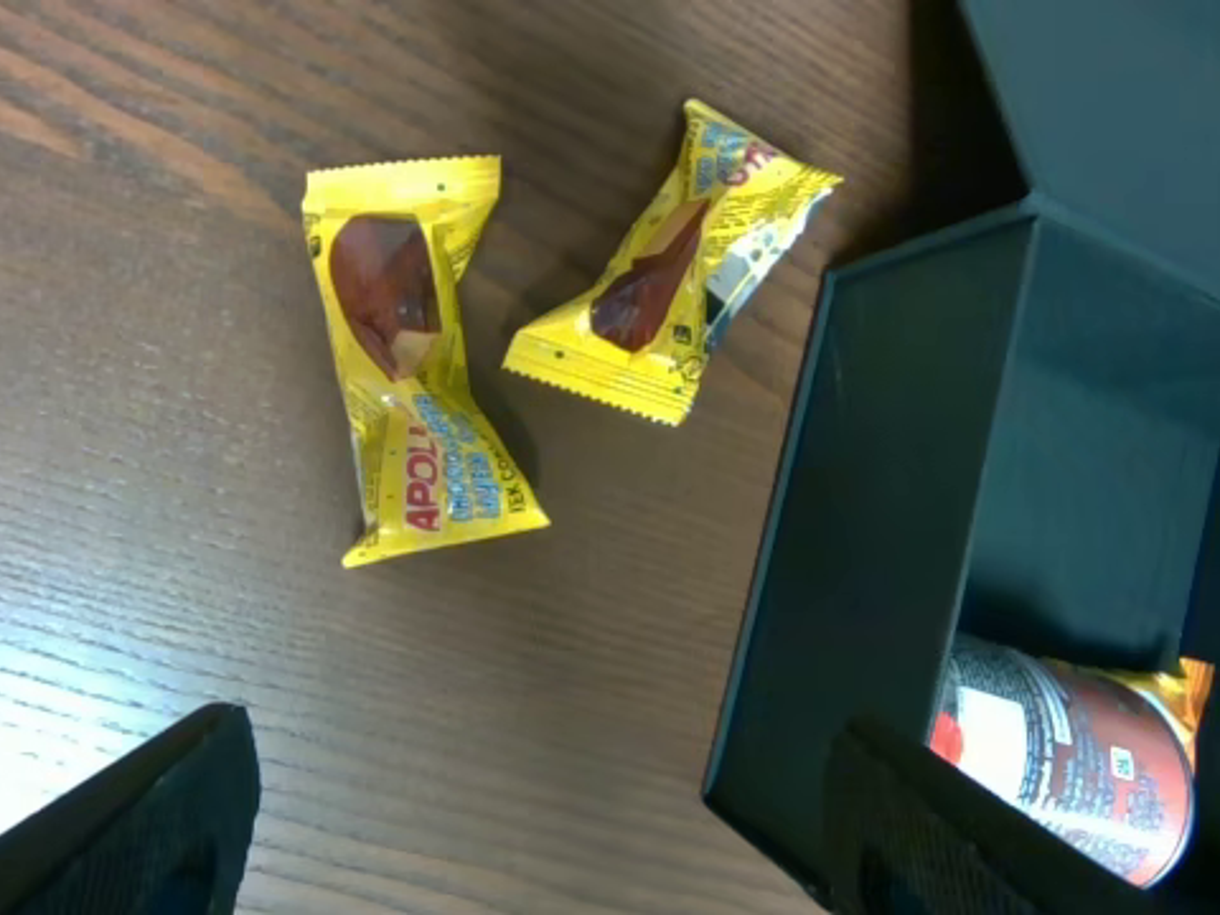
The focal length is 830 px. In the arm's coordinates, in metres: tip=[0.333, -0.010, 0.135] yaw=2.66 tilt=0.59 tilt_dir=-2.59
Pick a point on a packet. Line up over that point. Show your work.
Packet: pixel (395, 214)
Where the gripper would land: (363, 599)
Gap right in the picture ≈ 0.003 m
Gap up in the picture ≈ 0.103 m
Picture right, in the arm's axes = (cos(yaw), sin(yaw)) = (cos(2.66), sin(2.66)) = (-0.886, 0.463)
Picture up, in the arm's axes = (-sin(yaw), cos(yaw)) = (-0.463, -0.886)
Move = gap right × picture right + gap up × picture up = 0.003 × (-0.886, 0.463) + 0.103 × (-0.463, -0.886) = (-0.050, -0.090) m
Goal = tip + move = (0.333, -0.010) + (-0.050, -0.090) = (0.283, -0.100) m
Length of the move = √((-0.050)² + (-0.090)²) = 0.103 m
Already lined up (within 0.02 m)? 0.103 ≥ 0.02, so no
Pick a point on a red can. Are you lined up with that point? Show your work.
Red can: pixel (1045, 728)
Where the gripper would land: (363, 599)
Gap right in the picture ≈ 0.173 m
Gap up in the picture ≈ -0.031 m
Picture right, in the arm's axes = (cos(yaw), sin(yaw)) = (cos(2.66), sin(2.66)) = (-0.886, 0.463)
Picture up, in the arm's axes = (-sin(yaw), cos(yaw)) = (-0.463, -0.886)
Move = gap right × picture right + gap up × picture up = 0.173 × (-0.886, 0.463) + (-0.031) × (-0.463, -0.886) = (-0.139, 0.108) m
Goal = tip + move = (0.333, -0.010) + (-0.139, 0.108) = (0.194, 0.098) m
Length of the move = √((-0.139)² + 0.108²) = 0.176 m
Lined up (within 0.02 m)? 0.176 ≥ 0.02, so no
